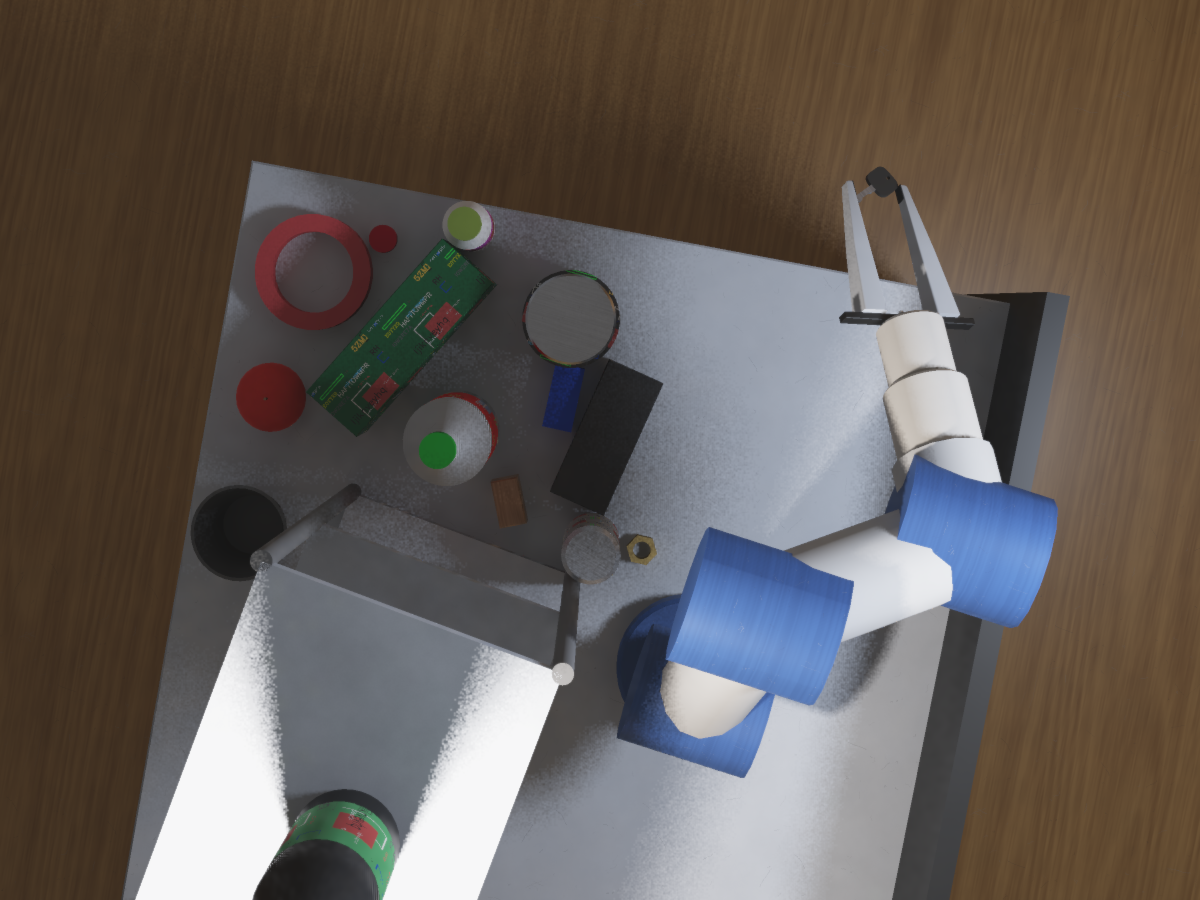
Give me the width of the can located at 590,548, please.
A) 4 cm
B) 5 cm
B) 5 cm
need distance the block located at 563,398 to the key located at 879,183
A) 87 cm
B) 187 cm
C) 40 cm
C) 40 cm
